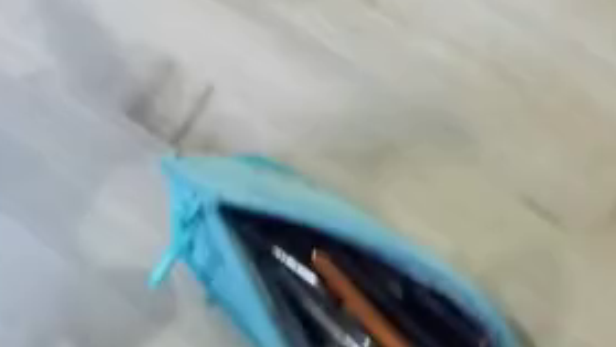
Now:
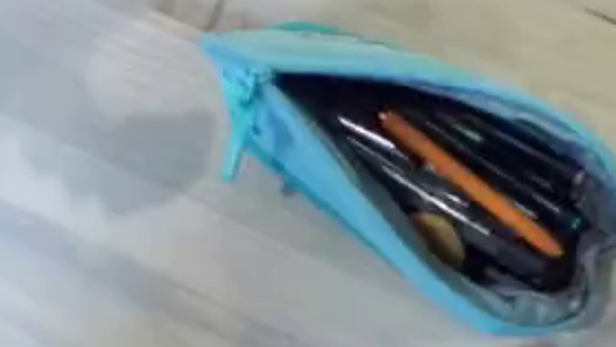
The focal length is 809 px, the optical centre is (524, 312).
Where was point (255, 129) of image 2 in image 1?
[190, 244]
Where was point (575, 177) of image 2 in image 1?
[479, 344]
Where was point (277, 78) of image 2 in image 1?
[220, 208]
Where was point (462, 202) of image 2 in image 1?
[370, 346]
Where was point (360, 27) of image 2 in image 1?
[315, 170]
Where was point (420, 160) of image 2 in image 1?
[339, 299]
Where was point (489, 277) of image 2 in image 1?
out of view
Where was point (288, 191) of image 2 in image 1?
[210, 302]
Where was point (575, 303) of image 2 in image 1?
out of view
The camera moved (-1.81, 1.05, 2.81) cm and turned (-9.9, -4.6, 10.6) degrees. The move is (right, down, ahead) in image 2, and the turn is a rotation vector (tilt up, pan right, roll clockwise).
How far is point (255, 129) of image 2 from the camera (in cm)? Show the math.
Same point in image 1: (190, 244)
Lens distortion: small
Corrected for the turn = (190, 244) rotated by (9.9, 4.6, -10.6) degrees = (237, 162)
Parallax in y = 162 - 129 = 33 px
Pixels from centre = 162 - 312 = -150 px
Depth = (focal length * move down - pixels from centre * move ahead) / parallax = (809 * 1.05 - (-150) * 2.81) / 33 = (849.45 - (-421.5)) / 33 = 1270.95 / 33 = 38.5 cm
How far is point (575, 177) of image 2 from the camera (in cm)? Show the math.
Same point in image 1: (479, 344)
Lens distortion: small
Corrected for the turn = (479, 344) rotated by (9.9, 4.6, -10.6) degrees = (537, 206)
Parallax in x = 537 - 575 = -38 px
Pixels from centre = 537 - 524 = 13 px
Depth = (focal length * move right - pixels from centre * move ahead) / parallax = (809 * (-1.81) - 13 * 2.81) / (-38) = (-1464.29 - 36.53) / (-38) = -1500.82 / (-38) = 39.5 cm
